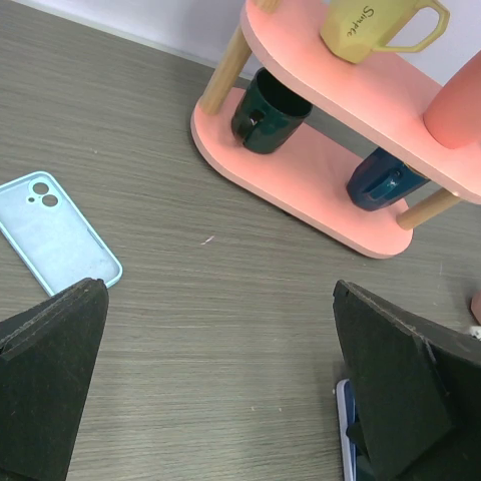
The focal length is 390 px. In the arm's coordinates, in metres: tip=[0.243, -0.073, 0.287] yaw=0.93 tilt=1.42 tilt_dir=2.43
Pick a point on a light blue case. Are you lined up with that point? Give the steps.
Light blue case: pixel (52, 232)
Where the gripper would land if it went straight down: (102, 398)
Gap right in the picture ≈ -0.076 m
Gap up in the picture ≈ 0.158 m
Picture right, in the arm's axes = (cos(yaw), sin(yaw)) = (cos(0.93), sin(0.93)) = (0.598, 0.802)
Picture up, in the arm's axes = (-sin(yaw), cos(yaw)) = (-0.802, 0.598)
Move = gap right × picture right + gap up × picture up = -0.076 × (0.598, 0.802) + 0.158 × (-0.802, 0.598) = (-0.172, 0.034) m
Goal = tip + move = (0.243, -0.073) + (-0.172, 0.034) = (0.071, -0.039) m
Distance to move = √((-0.172)² + 0.034²) = 0.175 m
Lined up (within 0.02 m)? 0.175 ≥ 0.02, so no
